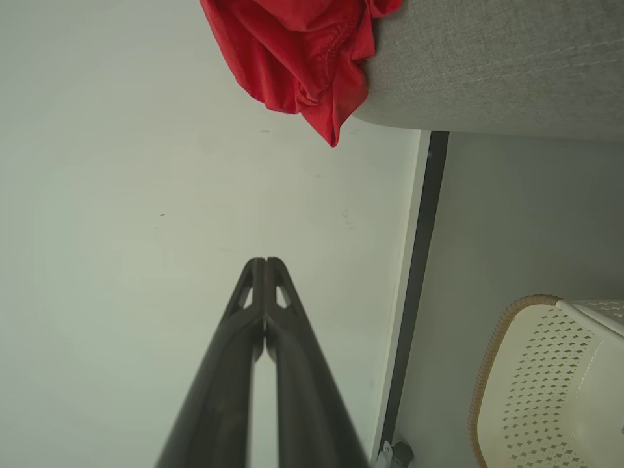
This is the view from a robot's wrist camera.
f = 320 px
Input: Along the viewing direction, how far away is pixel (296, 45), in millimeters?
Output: 238 millimeters.
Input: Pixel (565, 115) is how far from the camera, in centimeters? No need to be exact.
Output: 19 centimeters.
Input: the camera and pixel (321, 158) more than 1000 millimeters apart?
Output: No.
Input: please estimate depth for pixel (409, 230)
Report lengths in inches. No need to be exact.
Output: 28 inches.
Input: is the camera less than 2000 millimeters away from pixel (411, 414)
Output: Yes.
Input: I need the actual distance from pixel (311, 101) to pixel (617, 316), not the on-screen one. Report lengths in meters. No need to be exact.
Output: 0.35 meters.
